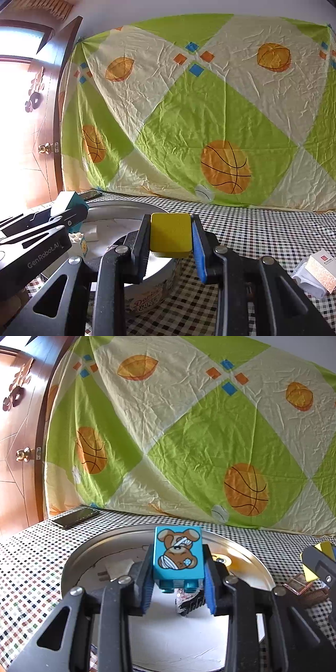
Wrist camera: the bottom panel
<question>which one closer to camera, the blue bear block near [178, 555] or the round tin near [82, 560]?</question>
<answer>the blue bear block</answer>
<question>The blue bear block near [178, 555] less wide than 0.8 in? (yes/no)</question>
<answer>no</answer>
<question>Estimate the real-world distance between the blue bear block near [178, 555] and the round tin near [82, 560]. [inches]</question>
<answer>7.1 in</answer>
